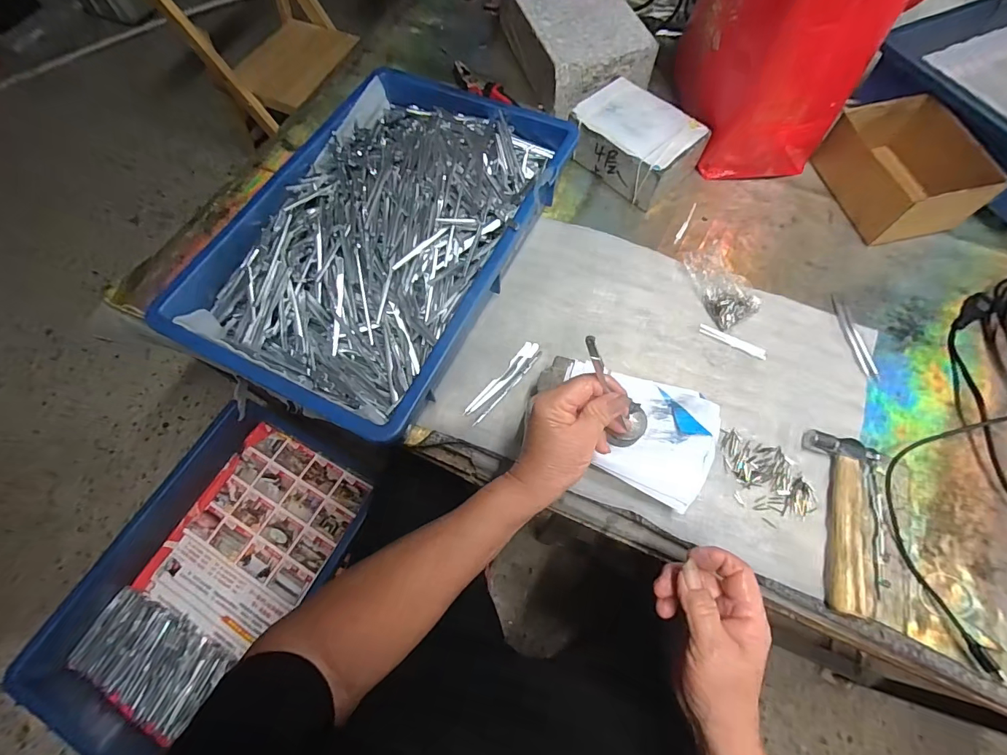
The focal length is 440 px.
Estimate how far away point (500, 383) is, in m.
0.47
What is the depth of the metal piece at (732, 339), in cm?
48.3
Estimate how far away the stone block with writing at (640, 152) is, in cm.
56.3
